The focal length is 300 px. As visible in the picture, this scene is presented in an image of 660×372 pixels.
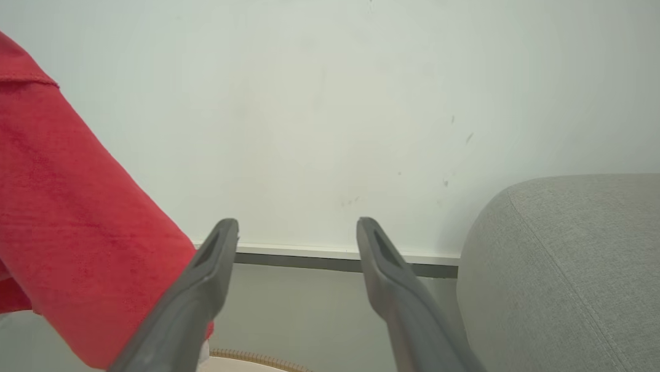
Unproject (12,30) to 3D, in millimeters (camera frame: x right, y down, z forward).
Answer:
(-732, -363, 612)

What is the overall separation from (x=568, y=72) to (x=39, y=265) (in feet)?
2.212

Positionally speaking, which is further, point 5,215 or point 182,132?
point 182,132

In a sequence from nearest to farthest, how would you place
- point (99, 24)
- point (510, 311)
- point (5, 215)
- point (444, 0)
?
point (5, 215)
point (510, 311)
point (444, 0)
point (99, 24)

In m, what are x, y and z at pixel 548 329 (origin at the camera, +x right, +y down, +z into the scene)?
(0.205, 0.134, 0.287)

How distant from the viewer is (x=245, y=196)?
2.328 ft

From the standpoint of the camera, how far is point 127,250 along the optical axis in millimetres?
140

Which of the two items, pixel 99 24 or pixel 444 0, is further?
pixel 99 24

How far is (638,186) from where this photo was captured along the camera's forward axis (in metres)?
0.384

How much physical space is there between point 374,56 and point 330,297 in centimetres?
51.0

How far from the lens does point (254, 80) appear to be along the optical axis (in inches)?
23.03

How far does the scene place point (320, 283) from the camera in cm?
72.3

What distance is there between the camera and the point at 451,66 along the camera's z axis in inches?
20.57

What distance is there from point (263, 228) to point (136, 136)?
1.242 feet

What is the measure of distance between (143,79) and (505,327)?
2.531ft

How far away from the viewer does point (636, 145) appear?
0.527 m

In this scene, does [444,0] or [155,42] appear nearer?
[444,0]

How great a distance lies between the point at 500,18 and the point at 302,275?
0.650 metres

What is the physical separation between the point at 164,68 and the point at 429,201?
616mm

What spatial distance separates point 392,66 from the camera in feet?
1.764

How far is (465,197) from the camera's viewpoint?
619mm

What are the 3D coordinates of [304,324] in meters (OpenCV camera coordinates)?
(-0.054, 0.294, 0.625)

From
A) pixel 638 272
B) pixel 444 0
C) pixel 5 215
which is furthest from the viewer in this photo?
pixel 444 0
